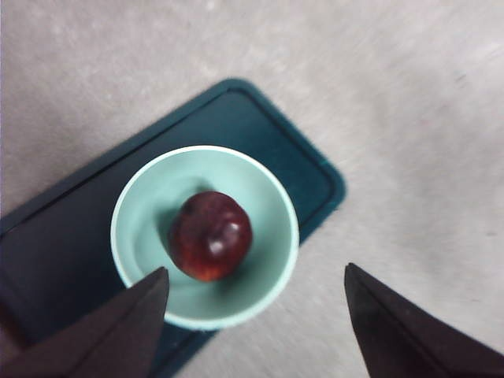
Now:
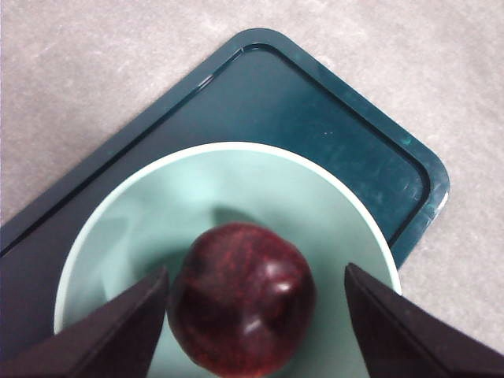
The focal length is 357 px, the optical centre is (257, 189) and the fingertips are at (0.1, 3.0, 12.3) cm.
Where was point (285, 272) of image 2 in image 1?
[236, 218]
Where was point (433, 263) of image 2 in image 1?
[331, 239]
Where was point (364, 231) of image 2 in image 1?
[283, 205]
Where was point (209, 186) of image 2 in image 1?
[198, 170]
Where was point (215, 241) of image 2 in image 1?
[200, 198]
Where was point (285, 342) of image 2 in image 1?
[231, 257]
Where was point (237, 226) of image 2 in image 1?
[213, 192]
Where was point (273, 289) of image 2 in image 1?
[229, 225]
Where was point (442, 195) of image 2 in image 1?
[341, 199]
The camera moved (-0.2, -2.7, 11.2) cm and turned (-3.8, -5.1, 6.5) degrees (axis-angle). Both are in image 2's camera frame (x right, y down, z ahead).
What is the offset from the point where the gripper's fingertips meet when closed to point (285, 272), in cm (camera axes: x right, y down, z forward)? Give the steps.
In image 1: (236, 218)
Lens distortion: small
Corrected for the turn = (236, 218) rotated by (3.8, 5.1, -6.5) degrees = (270, 195)
Shift in y = 195 - 272 = -77 px
Pixels from centre = 195 - 189 = 6 px
Depth = (focal length * move down - pixels from centre * move ahead) / shift = (357 * (-2.7) - 6 * 11.2) / (-77) = (-963.9 - 67.2) / (-77) = -1031.1 / (-77) = 13.4 cm
Right of the camera = (x - centre x) * depth / focal length = (285 - 257) * 13.4 / 357 = 1.1 cm
Down from the camera = (y - centre y) * depth / focal length = (272 - 189) * 13.4 / 357 = 3.1 cm
From the fingertips = (right, down, depth) - fingertips = (1.1, 3.1, 13.4) - (0.1, 3.0, 12.3) = (1.0, 0.1, 1.1) cm
Between the fingers? maybe
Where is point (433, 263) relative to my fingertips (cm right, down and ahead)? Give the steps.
In image 1: (331, 239)
Lens distortion: small
Corrected for the turn = (331, 239) rotated by (3.8, 5.1, -6.5) degrees = (368, 205)
Shift in x = 368 - 433 = -65 px
Pixels from centre = 368 - 257 = 111 px
Depth = (focal length * move right - pixels from centre * move ahead) / shift = (357 * (-0.2) - 111 * 11.2) / (-65) = (-71.4 - 1243.2) / (-65) = -1314.6 / (-65) = 20.2 cm
Right of the camera = (x - centre x) * depth / focal length = (433 - 257) * 20.2 / 357 = 10.0 cm
Down from the camera = (y - centre y) * depth / focal length = (263 - 189) * 20.2 / 357 = 4.2 cm
From the fingertips = (right, down, depth) - fingertips = (10.0, 4.2, 20.2) - (0.1, 3.0, 12.3) = (9.9, 1.2, 7.9) cm
Between the fingers? no
